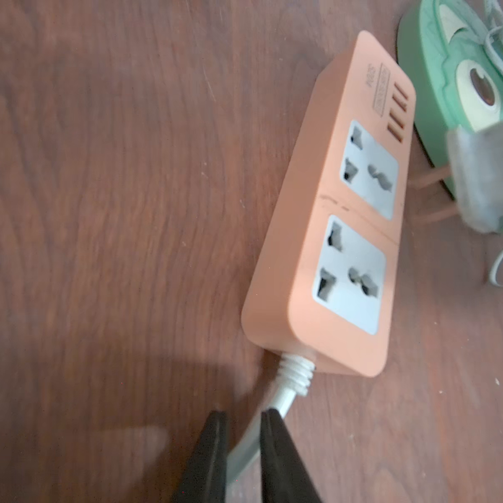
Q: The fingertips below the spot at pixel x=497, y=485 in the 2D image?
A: No.
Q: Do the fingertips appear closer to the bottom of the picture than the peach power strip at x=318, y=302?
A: Yes.
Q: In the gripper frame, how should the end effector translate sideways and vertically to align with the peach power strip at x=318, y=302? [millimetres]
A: The alignment correction needed for the peach power strip at x=318, y=302 in gripper coordinates is 23 millimetres to the right and 34 millimetres up.
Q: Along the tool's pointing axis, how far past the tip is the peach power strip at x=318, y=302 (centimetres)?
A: Measured along the approach axis, the fingertips are short of the peach power strip at x=318, y=302 by 1.3 centimetres.
